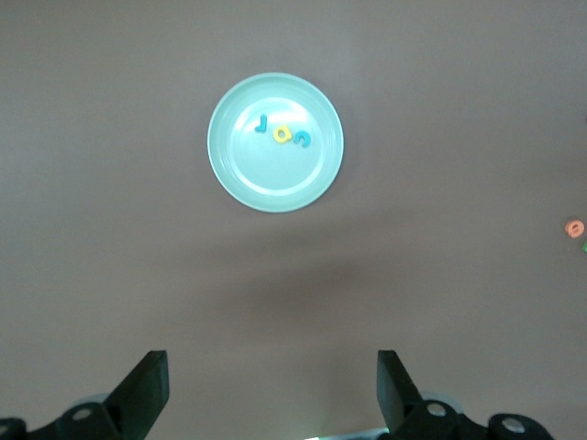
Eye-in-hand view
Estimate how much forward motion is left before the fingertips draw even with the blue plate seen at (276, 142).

15.1 inches.

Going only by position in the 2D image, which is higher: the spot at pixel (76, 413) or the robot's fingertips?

The robot's fingertips.

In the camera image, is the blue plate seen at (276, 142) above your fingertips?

Yes.

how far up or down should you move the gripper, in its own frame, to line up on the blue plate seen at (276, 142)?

6.0 inches up.

